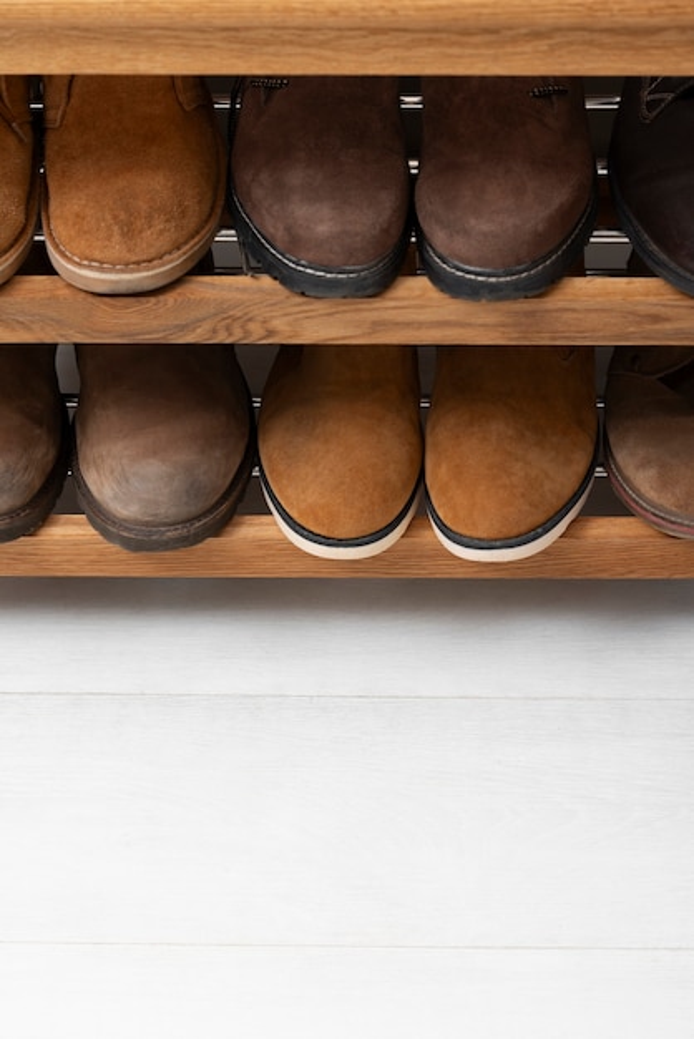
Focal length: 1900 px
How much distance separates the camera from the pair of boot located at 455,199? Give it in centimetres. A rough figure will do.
approx. 116 cm
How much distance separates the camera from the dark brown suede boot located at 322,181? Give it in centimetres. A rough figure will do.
approx. 117 cm
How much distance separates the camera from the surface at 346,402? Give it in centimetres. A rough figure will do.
approx. 135 cm
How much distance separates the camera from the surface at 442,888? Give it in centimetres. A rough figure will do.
approx. 130 cm
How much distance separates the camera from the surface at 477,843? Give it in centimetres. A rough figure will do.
approx. 132 cm
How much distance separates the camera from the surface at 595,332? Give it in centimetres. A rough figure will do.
approx. 118 cm
